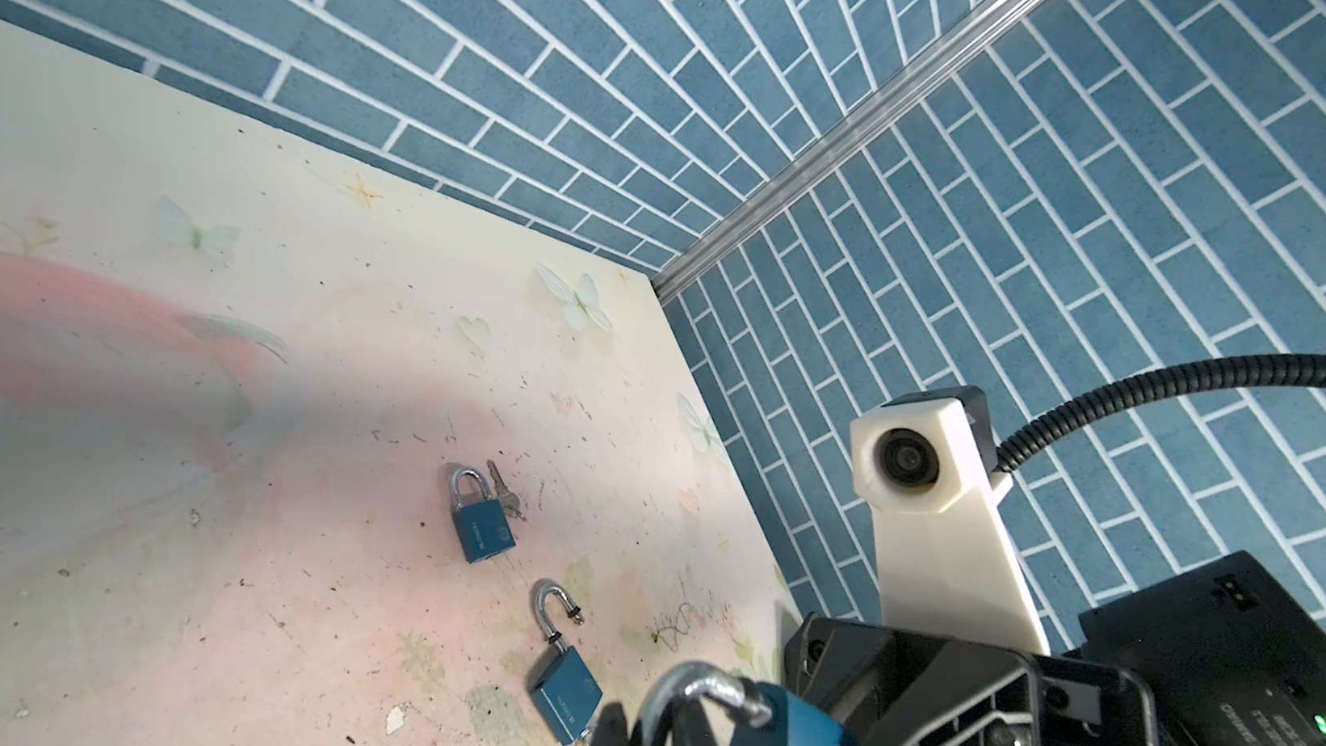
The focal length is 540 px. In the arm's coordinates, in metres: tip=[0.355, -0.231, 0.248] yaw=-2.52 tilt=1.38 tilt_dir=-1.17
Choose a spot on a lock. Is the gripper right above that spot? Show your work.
Lock: at (564, 693)
Spot straight below the gripper: (643, 725)
Offset right in the picture ≈ 0.168 m (as if seen from straight overhead; perspective puts the point's pixel left of the landing spot)
Offset up in the picture ≈ 0.107 m
Picture right, in the arm's axes = (cos(yaw), sin(yaw)) = (cos(-2.52), sin(-2.52)) = (-0.813, -0.582)
Picture up, in the arm's axes = (-sin(yaw), cos(yaw)) = (0.582, -0.813)
Move = offset right · picture right + offset up · picture up = 0.168 · (-0.813, -0.582) + 0.107 · (0.582, -0.813) = (-0.074, -0.185) m
New position = tip + move = (0.355, -0.231) + (-0.074, -0.185) = (0.281, -0.416) m
Distance to move = √((-0.074)² + (-0.185)²) = 0.199 m
Lined up (within 0.02 m)? 0.199 ≥ 0.02, so no
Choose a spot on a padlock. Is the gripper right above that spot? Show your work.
Padlock: at (483, 528)
Spot straight below the gripper: (643, 725)
Offset right in the picture ≈ 0.085 m (as if seen from straight overhead; perspective puts the point's pixel left of the landing spot)
Offset up in the picture ≈ 0.185 m
Picture right, in the arm's axes = (cos(yaw), sin(yaw)) = (cos(-2.52), sin(-2.52)) = (-0.813, -0.582)
Picture up, in the arm's axes = (-sin(yaw), cos(yaw)) = (0.582, -0.813)
Move = offset right · picture right + offset up · picture up = 0.085 · (-0.813, -0.582) + 0.185 · (0.582, -0.813) = (0.039, -0.200) m
New position = tip + move = (0.355, -0.231) + (0.039, -0.200) = (0.394, -0.431) m
Distance to move = √(0.039² + (-0.200)²) = 0.204 m
Lined up (within 0.02 m)? 0.204 ≥ 0.02, so no
